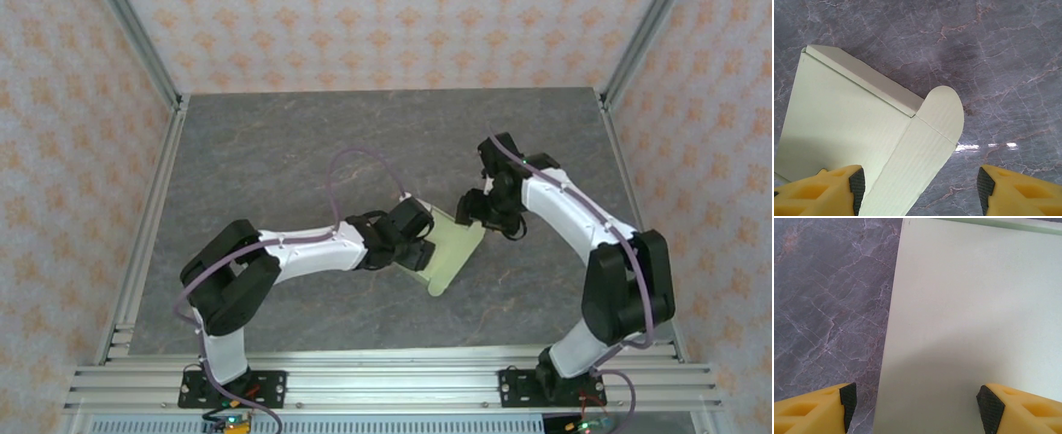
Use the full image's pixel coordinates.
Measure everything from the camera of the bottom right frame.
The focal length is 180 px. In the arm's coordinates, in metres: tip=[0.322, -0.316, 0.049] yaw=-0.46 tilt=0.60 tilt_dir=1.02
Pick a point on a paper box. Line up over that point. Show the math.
Paper box: at (972, 317)
Going straight down, the gripper lands at: (918, 391)
Offset right in the image ≈ 0.030 m
Offset up in the image ≈ 0.039 m
Image right, in the arm's axes = (cos(yaw), sin(yaw)) = (cos(-0.46), sin(-0.46)) = (0.896, -0.444)
Image up, in the arm's axes = (-sin(yaw), cos(yaw)) = (0.444, 0.896)
Move = offset right · image right + offset up · image up = 0.030 · (0.896, -0.444) + 0.039 · (0.444, 0.896) = (0.044, 0.022) m
Target = tip + move = (0.322, -0.316) + (0.044, 0.022) = (0.366, -0.294) m
Distance to move = √(0.044² + 0.022²) = 0.049 m
Lined up to begin with (within 0.02 m)? 0.049 ≥ 0.02, so no
